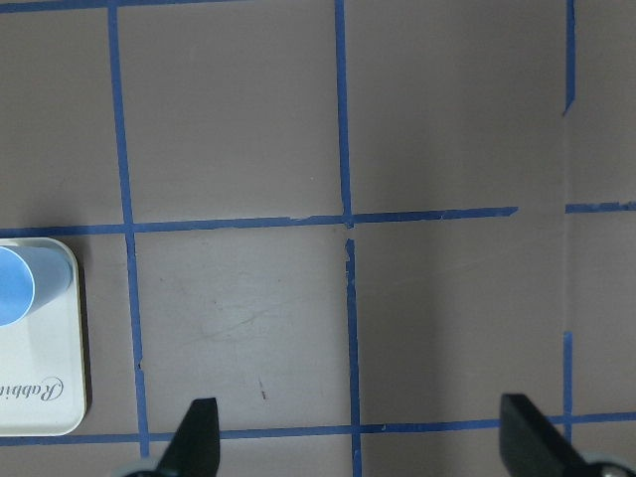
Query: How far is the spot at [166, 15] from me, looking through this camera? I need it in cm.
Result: 48.5
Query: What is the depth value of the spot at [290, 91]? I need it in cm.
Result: 49.2
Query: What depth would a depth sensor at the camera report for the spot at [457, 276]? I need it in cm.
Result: 50.9
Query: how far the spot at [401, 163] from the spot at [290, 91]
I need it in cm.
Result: 14.2
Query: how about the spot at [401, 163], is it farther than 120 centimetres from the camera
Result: No.
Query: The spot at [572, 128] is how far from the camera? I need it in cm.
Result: 49.6
